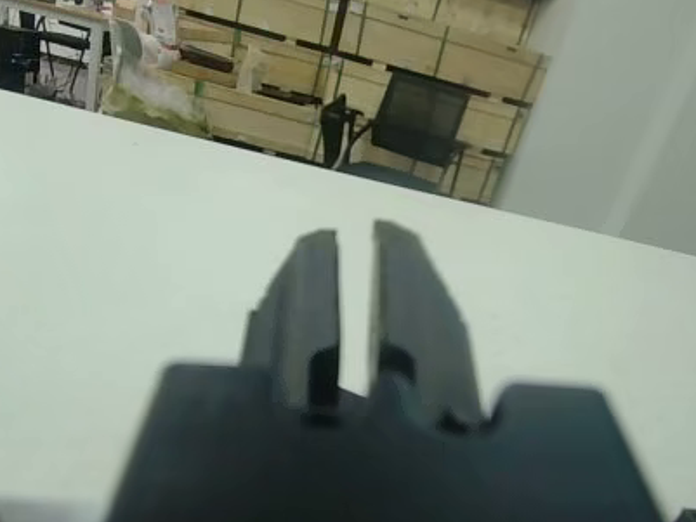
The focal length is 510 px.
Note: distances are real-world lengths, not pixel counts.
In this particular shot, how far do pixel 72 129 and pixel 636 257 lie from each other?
667 mm

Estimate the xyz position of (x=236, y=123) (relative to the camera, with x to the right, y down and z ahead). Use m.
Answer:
(-0.514, -0.633, 2.393)

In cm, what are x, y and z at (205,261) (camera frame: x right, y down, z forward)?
(-8.9, 0.0, 31.9)

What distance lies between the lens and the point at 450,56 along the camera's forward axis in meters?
2.32

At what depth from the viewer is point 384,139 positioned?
91.35 inches

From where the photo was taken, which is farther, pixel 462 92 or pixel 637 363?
pixel 462 92

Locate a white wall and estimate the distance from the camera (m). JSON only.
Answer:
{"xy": [656, 37], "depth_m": 2.441}

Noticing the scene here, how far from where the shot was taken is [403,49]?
90.93 inches

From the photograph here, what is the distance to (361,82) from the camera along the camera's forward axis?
7.787 feet

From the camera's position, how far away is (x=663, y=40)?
244.5cm

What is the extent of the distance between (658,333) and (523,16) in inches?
89.90

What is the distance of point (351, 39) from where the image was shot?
2.32 meters

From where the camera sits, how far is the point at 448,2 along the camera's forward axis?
7.506 ft

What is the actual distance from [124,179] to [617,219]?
2797 millimetres

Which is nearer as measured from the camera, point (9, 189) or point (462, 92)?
point (9, 189)

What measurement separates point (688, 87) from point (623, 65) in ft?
1.10

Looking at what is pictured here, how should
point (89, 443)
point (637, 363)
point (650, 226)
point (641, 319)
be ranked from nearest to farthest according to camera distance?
point (89, 443) < point (637, 363) < point (641, 319) < point (650, 226)

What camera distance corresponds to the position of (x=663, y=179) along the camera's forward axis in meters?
2.66
